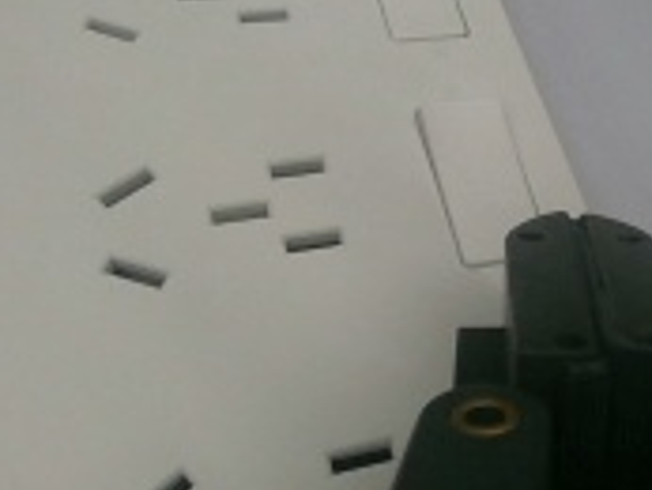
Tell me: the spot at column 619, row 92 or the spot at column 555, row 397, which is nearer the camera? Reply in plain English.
The spot at column 555, row 397, by the look of it.
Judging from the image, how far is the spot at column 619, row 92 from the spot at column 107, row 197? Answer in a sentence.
The distance is about 0.106 meters.
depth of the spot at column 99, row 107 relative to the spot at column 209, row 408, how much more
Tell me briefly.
Roughly 0.024 meters farther from the camera.
